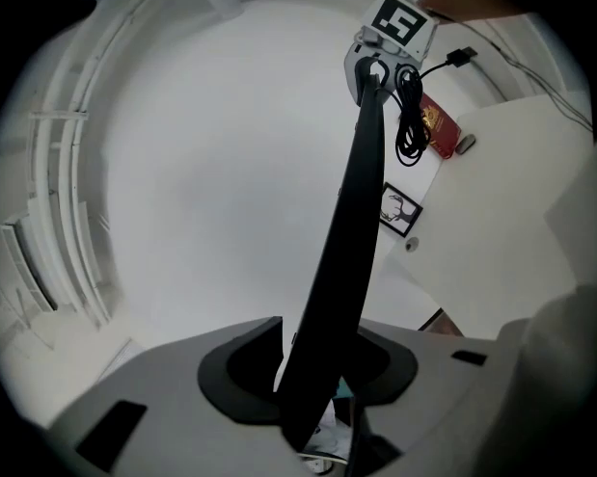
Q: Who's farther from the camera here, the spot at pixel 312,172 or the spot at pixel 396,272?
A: The spot at pixel 396,272.
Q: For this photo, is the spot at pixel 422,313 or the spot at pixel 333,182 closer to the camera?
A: The spot at pixel 333,182.
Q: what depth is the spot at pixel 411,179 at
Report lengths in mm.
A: 495 millimeters.
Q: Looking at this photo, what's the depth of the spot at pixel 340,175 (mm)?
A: 520 millimeters.
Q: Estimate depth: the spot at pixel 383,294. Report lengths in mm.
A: 685 millimeters.
